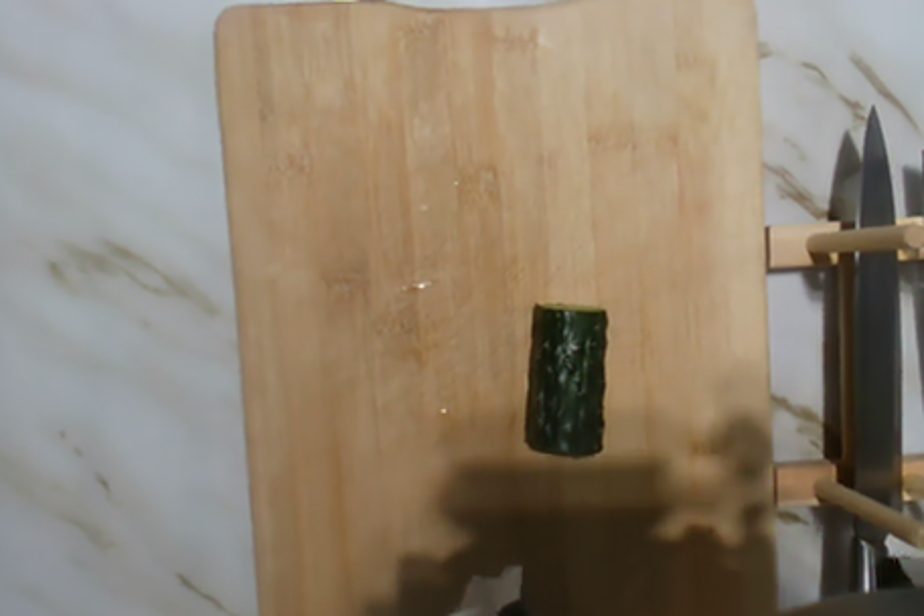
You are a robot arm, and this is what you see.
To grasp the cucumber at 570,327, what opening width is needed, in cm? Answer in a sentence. To fit around the cucumber at 570,327, the fingers should spread 3.2 centimetres.
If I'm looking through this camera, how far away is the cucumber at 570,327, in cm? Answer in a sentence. The z-distance from the camera to the cucumber at 570,327 is 37.9 centimetres.
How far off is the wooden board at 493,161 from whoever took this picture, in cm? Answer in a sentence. The wooden board at 493,161 has a depth from the camera of 40.2 centimetres.
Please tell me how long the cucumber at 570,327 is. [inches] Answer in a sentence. The estimated length of the cucumber at 570,327 is 2.4 inches.
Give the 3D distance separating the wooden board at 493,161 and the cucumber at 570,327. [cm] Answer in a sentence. In the real scene, the wooden board at 493,161 and the cucumber at 570,327 are separated by 8.4 centimetres, point to point.
